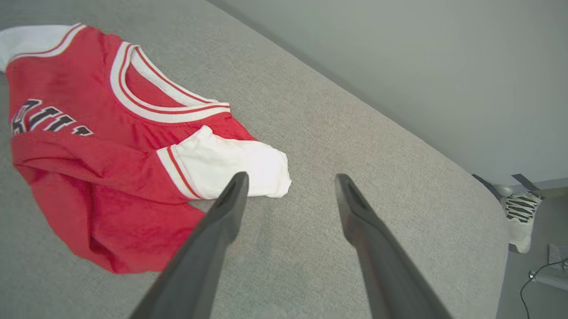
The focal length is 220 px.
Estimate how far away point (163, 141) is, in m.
0.253
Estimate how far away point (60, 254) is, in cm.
21.8
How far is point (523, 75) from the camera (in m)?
0.317
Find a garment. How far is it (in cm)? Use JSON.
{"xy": [148, 155], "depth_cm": 21.6}
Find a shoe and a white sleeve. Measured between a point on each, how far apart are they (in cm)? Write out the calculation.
Shoe: pixel (521, 203), depth ≈ 59.9 cm
White sleeve: pixel (202, 162), depth ≈ 23.2 cm
Offset across the image ≈ 79.2 cm
Depth offset = 59.9 - 23.2 = 36.7 cm
Distance = √(offset across the image² + depth offset²) = √(79.2² + 36.7²) = 87.3 cm
